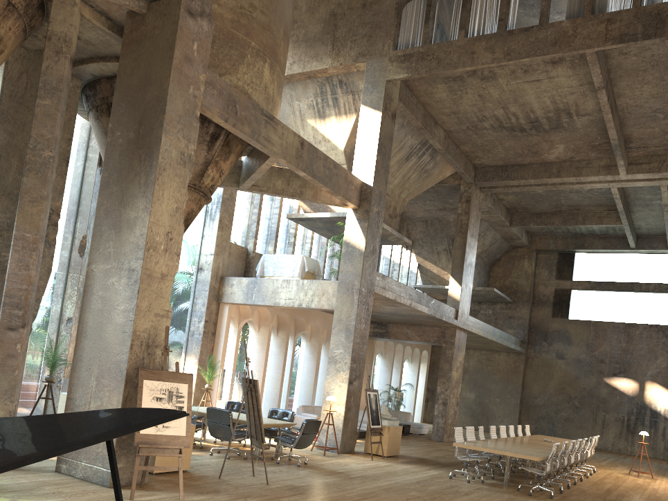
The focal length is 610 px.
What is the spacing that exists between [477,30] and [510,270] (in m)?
16.6

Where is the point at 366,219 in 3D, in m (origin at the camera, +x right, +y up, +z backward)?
(0.76, 0.70, -14.37)

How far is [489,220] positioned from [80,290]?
55.7ft

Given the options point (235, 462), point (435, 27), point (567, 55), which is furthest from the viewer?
point (435, 27)

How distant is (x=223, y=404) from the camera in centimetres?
1519

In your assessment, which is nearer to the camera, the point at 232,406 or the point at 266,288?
the point at 232,406

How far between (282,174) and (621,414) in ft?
63.9

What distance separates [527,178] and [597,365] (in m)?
10.9

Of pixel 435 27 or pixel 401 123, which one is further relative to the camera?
pixel 401 123

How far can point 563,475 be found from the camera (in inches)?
524

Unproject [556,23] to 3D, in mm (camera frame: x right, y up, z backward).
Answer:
(4542, 4581, -13203)

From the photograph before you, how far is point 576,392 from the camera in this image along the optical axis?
87.0 feet

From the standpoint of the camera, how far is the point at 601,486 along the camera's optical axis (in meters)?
13.4

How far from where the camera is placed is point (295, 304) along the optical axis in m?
15.3

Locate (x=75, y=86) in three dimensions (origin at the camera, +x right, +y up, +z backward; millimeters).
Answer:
(-4527, 2836, -11145)

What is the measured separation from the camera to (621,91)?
15266 mm

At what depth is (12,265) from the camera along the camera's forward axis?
7.99 meters

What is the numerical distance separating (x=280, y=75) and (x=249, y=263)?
678 cm

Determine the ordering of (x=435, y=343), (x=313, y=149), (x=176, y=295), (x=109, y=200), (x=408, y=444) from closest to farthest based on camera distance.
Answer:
1. (x=109, y=200)
2. (x=313, y=149)
3. (x=408, y=444)
4. (x=435, y=343)
5. (x=176, y=295)

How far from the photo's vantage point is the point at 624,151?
18.0 m

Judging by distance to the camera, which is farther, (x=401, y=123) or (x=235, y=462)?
(x=401, y=123)

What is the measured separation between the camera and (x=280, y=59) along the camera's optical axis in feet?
40.0

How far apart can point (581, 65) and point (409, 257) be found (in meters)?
13.8
